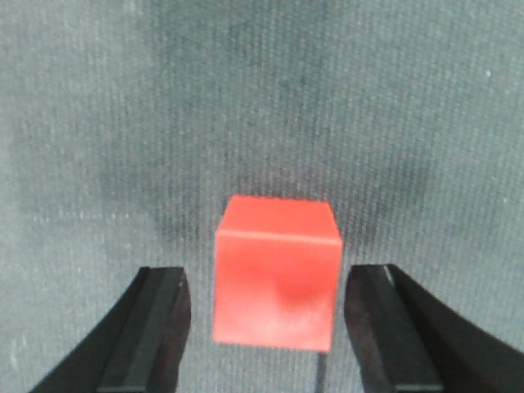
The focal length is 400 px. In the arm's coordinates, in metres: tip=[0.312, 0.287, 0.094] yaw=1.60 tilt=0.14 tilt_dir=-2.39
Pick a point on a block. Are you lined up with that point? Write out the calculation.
Block: pixel (277, 282)
Spot straight below the gripper: (262, 281)
Gap right in the picture ~ 0.005 m
Gap up in the picture ~ 0.008 m
Picture right, in the arm's axes = (cos(yaw), sin(yaw)) = (cos(1.60), sin(1.60)) = (-0.029, 1.000)
Picture up, in the arm's axes = (-sin(yaw), cos(yaw)) = (-1.000, -0.029)
Move = gap right * picture right + gap up * picture up = 0.005 * (-0.029, 1.000) + 0.008 * (-1.000, -0.029) = (-0.008, 0.005) m
Target = tip + move = (0.312, 0.287) + (-0.008, 0.005) = (0.304, 0.292) m
Length of the move = sqrt((-0.008)**2 + 0.005**2) = 0.009 m
Lined up (within 0.02 m)? 0.009 < 0.02, so yes
